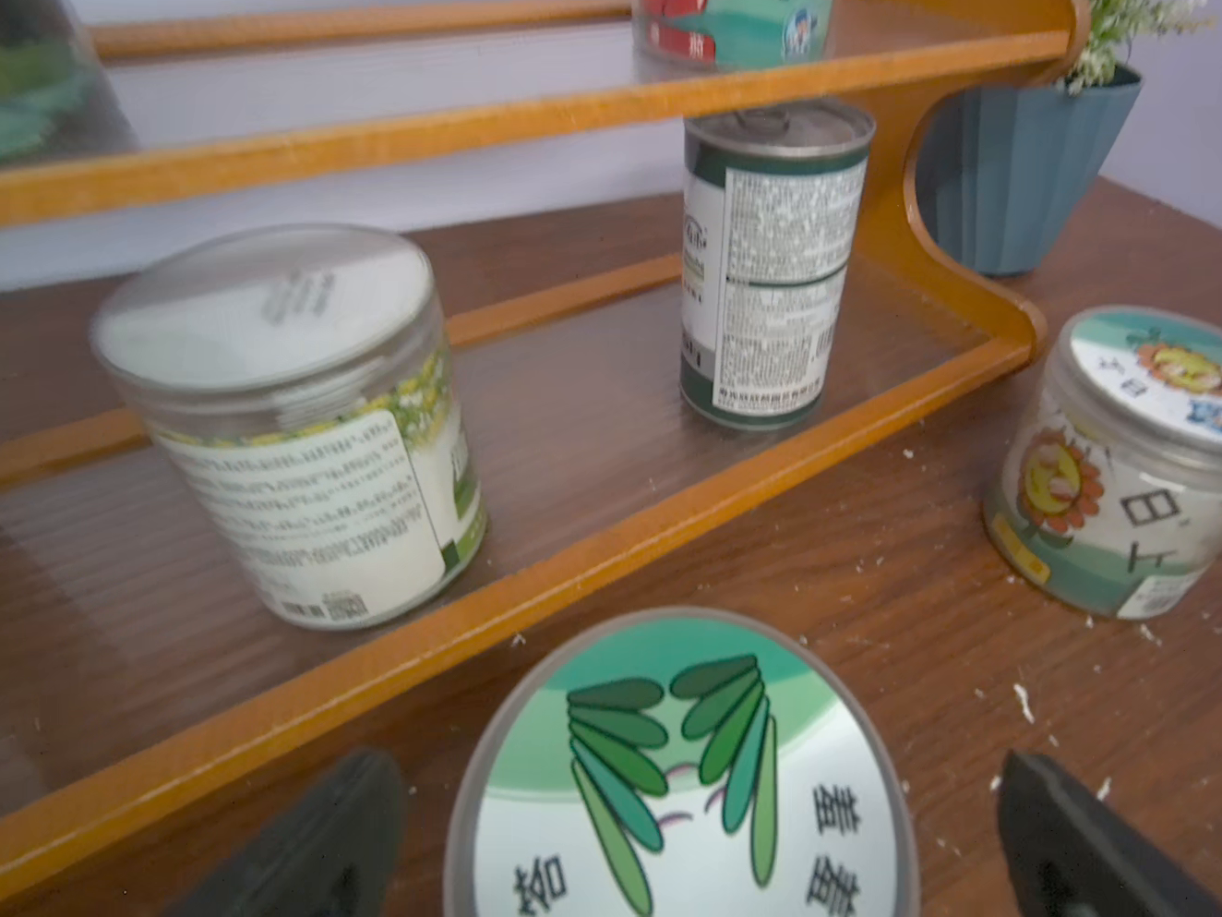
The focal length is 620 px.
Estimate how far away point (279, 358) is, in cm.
15.7
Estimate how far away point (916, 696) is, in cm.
22.0
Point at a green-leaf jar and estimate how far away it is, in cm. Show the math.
Position in the image: (667, 769)
Endpoints: (471, 761), (889, 761)
Span in pixels = 889 - 471 = 418 px
Actual span ~ 8.0 cm
Distance = focal length * actual span / span in pixels = 620 * 8.0 / 418 = 11.9 cm
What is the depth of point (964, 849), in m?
0.184
